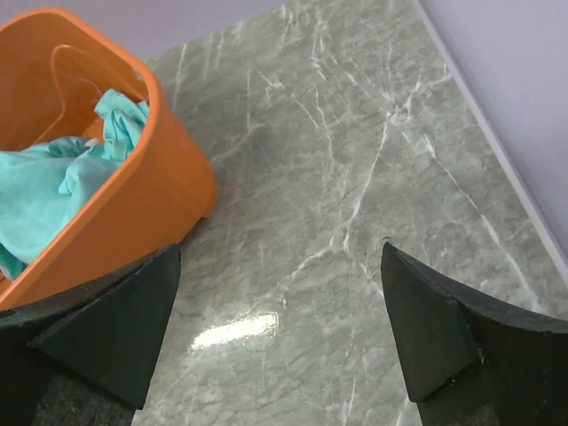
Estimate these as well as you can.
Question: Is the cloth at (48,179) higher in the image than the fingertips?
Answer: yes

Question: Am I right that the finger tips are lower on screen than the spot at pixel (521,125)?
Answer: yes

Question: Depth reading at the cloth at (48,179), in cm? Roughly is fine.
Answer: 41 centimeters

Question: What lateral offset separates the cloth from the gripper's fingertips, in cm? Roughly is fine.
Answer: left: 28 centimeters

